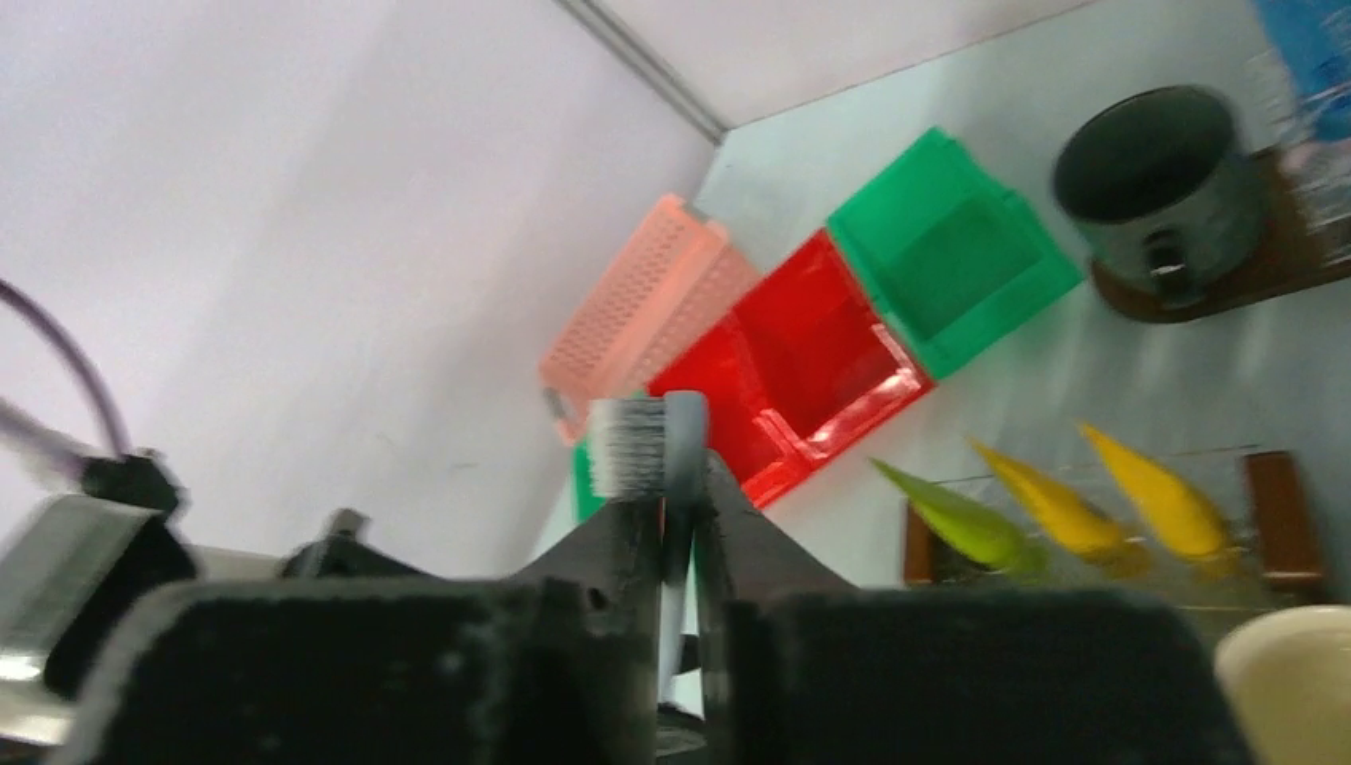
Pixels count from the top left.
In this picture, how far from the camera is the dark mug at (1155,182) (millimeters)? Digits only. 414
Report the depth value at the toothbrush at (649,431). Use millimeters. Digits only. 109
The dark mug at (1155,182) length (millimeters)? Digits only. 113
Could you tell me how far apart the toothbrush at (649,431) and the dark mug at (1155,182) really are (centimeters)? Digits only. 44.4
